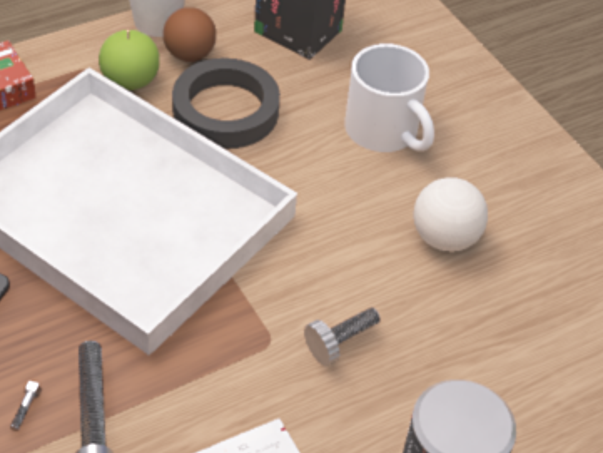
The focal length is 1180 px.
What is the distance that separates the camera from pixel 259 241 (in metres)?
1.074

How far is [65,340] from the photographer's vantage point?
100.4cm

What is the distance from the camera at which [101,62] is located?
1.182m

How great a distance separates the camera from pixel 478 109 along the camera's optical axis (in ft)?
4.026

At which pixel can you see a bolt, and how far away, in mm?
(336, 335), 998 mm

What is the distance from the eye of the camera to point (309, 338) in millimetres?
1003

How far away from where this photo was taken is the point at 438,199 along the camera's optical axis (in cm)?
105.7

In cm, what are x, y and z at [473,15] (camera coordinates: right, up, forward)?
(38.8, 47.6, 268.6)

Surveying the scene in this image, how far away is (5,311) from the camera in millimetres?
1019

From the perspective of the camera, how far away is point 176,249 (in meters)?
1.073
